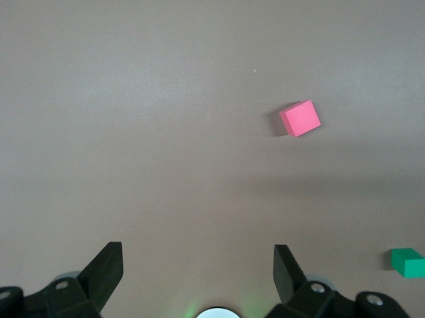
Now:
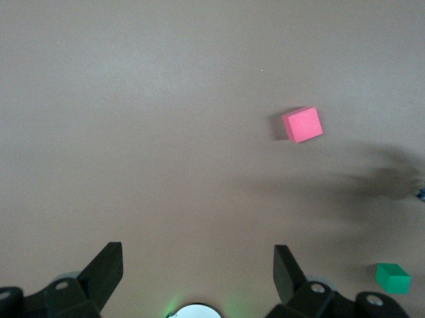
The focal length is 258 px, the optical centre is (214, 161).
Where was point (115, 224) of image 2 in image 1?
[127, 235]
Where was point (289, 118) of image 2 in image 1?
[287, 113]
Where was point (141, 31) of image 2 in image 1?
[135, 46]
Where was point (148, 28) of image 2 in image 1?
[141, 42]
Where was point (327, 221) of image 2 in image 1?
[335, 212]
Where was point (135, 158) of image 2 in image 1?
[141, 168]
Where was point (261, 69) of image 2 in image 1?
[254, 70]
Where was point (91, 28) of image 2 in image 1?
[88, 48]
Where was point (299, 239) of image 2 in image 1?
[309, 232]
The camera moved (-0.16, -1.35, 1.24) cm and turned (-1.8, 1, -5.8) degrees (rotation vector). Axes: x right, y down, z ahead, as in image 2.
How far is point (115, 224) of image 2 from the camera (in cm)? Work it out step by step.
In image 1: (127, 235)
Lens distortion: small
With the camera's turn undone = (127, 235) rotated by (1.8, -1, 5.8) degrees = (116, 217)
Disparity in y = 217 - 224 = -7 px, too small to triangulate
Depth by eye ≈ 67.4 cm
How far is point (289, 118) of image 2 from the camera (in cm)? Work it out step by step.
In image 1: (287, 113)
Lens distortion: small
With the camera's turn undone = (287, 113) rotated by (1.8, -1, 5.8) degrees = (287, 112)
Disparity in y = 112 - 118 = -6 px, too small to triangulate
Depth by eye ≈ 53.9 cm
